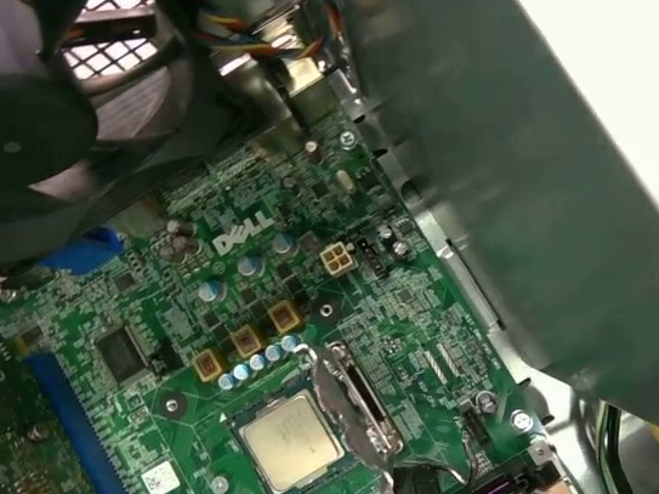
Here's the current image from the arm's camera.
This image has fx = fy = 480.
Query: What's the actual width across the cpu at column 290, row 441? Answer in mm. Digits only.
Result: 31
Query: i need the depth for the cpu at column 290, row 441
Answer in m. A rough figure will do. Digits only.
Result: 0.19
